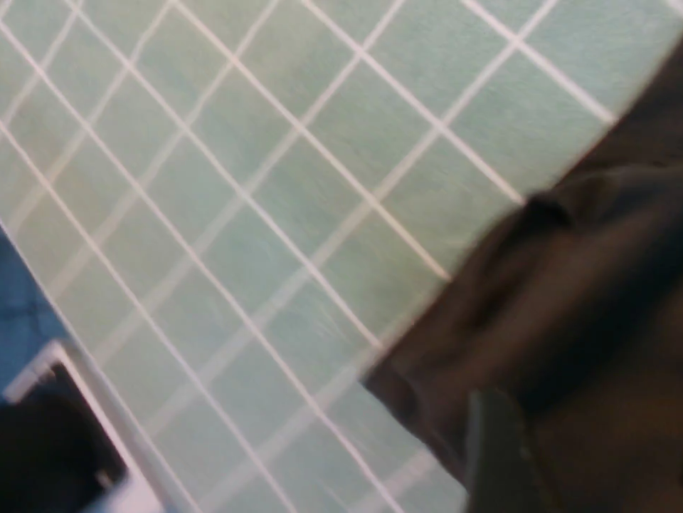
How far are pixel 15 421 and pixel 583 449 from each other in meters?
0.264

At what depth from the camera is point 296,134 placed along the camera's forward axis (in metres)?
0.272

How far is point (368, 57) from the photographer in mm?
254

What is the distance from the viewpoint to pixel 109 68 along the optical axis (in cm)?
32.7

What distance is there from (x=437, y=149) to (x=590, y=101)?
0.181 feet

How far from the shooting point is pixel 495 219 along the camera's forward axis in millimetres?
229

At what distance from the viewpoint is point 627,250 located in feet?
0.659

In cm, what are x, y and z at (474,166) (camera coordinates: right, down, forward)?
(4.8, -3.3, 23.3)

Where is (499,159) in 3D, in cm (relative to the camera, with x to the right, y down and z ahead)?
(5.6, -3.4, 22.8)

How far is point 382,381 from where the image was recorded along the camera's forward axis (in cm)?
24.2

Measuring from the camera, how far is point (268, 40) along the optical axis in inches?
10.92

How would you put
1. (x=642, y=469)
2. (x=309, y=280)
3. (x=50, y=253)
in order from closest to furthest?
1. (x=642, y=469)
2. (x=309, y=280)
3. (x=50, y=253)

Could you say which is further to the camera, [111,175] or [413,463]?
[111,175]

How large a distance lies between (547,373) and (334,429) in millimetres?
95

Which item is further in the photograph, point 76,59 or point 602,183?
point 76,59

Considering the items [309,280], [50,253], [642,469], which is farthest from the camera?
[50,253]

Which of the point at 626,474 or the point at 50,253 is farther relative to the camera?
the point at 50,253

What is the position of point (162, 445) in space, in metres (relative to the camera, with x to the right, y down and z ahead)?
(-0.085, 0.090, 0.311)

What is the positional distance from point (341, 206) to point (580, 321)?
0.104 meters

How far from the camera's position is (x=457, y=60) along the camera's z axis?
0.773 feet

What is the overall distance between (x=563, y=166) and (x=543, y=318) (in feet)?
0.173

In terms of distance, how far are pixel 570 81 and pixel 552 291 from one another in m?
0.071

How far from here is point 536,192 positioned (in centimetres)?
22.0
